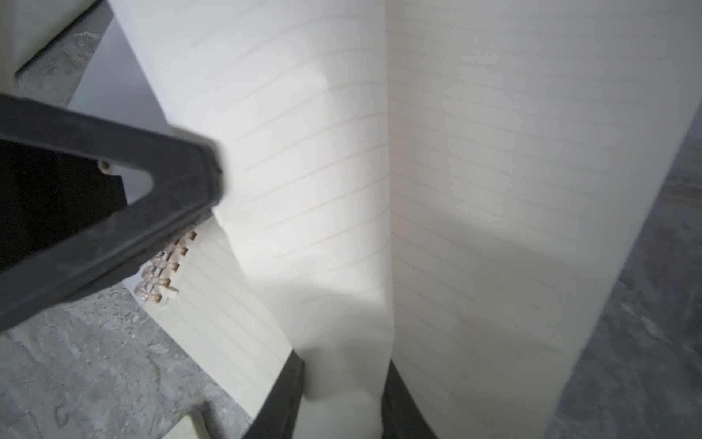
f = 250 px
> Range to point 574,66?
The depth is 10.8 cm.
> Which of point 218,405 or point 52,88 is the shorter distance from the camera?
Point 218,405 is nearer.
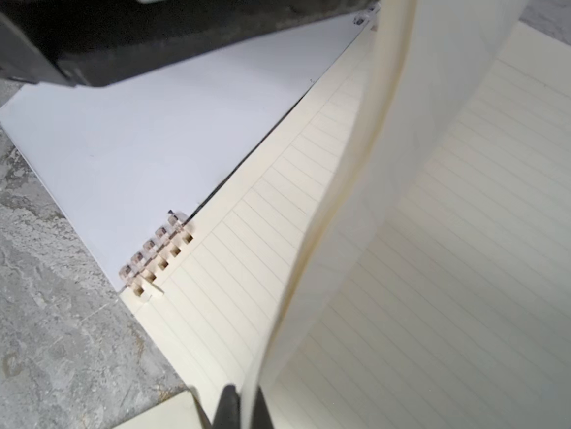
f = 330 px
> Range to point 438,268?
The depth is 17.1 cm.
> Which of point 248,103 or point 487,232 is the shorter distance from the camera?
Point 487,232 is nearer.
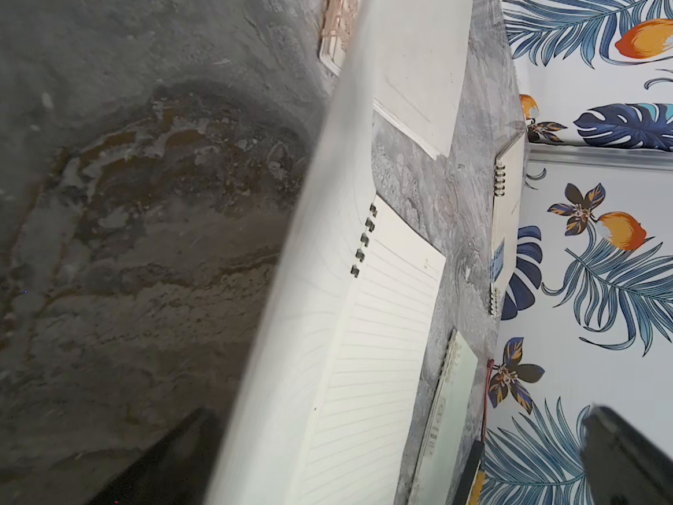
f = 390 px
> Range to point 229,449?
The depth is 19.8 cm.
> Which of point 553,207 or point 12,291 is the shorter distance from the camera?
Point 12,291 is nearer.
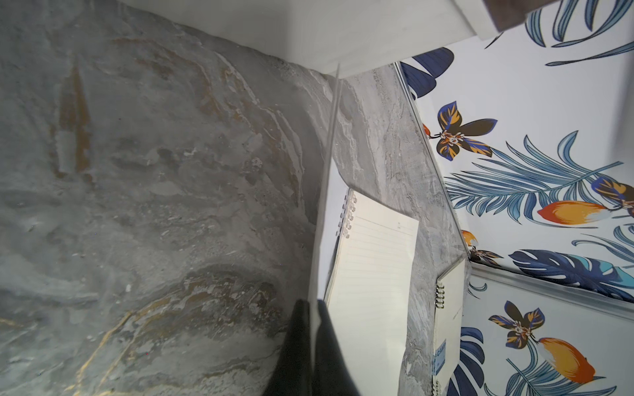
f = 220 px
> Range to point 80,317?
The depth is 11.5 cm.
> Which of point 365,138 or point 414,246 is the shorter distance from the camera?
Point 365,138 is nearer.
